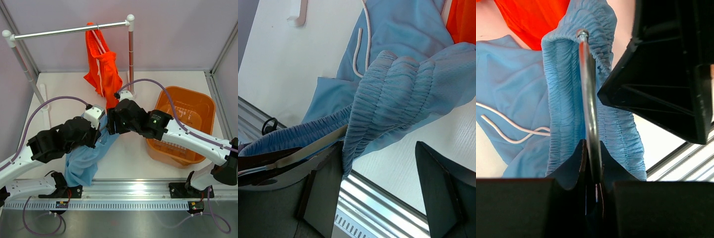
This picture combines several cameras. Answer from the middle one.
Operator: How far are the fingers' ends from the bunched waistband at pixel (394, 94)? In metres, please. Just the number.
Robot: 0.05
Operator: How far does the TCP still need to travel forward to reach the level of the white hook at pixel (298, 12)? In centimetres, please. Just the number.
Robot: 39
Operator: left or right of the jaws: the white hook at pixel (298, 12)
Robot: left
